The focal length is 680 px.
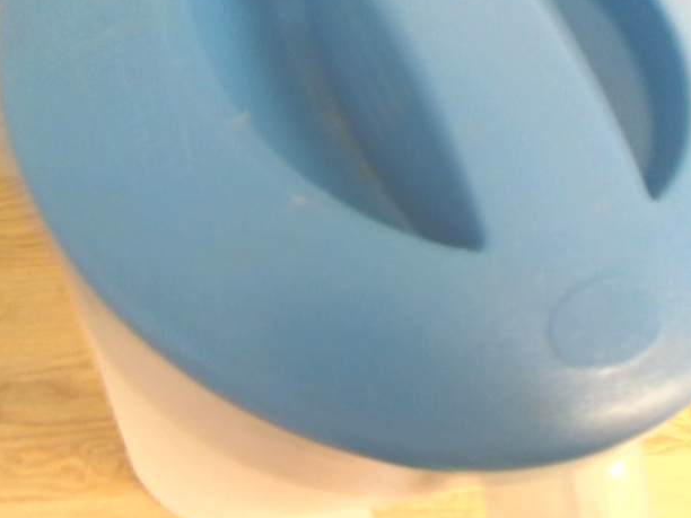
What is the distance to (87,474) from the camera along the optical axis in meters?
0.29

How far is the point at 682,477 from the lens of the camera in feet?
1.18

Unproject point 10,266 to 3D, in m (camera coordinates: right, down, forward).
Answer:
(-0.152, 0.004, 0.313)

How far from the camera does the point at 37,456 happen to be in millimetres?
285

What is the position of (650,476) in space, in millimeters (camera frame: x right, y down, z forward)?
(155, 111, 353)

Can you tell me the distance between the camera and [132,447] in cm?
28.7

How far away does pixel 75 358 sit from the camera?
304mm

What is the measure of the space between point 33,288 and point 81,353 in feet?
0.12

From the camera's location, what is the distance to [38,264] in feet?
1.04

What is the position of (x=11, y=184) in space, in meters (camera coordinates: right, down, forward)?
(-0.159, -0.035, 0.327)

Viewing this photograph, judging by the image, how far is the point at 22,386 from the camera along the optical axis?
11.58 inches

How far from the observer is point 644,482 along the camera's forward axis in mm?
332

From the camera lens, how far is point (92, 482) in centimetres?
28.6
